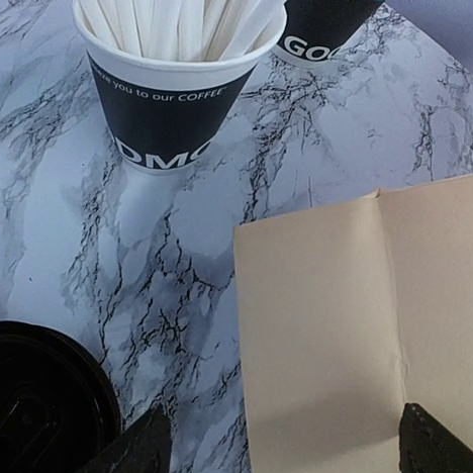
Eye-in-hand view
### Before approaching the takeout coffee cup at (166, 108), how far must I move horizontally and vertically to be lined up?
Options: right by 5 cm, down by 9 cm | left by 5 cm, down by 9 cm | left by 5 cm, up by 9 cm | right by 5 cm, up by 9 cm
left by 5 cm, up by 9 cm

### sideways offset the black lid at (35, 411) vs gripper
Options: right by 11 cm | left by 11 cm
left by 11 cm

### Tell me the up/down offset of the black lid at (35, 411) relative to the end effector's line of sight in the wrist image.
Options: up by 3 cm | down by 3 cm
down by 3 cm

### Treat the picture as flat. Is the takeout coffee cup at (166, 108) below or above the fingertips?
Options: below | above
above

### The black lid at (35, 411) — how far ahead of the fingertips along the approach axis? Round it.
1 cm

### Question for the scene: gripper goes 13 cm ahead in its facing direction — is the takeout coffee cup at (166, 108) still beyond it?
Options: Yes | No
No

